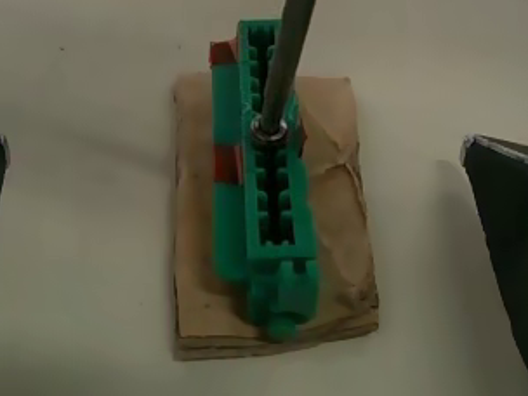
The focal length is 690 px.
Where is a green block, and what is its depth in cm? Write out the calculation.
Pixel: (263, 230)
Edge pixels: (249, 21), (270, 336)
Apparent size = √((270 − 249)² + (336 − 21)²) = 316 px
Real size ≈ 4.4 cm
Depth = focal length × real size / apparent size = 690 × 4.4 / 316 = 9.6 cm
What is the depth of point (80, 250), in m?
0.098
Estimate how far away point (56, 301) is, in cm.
9.3
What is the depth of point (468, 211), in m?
0.105
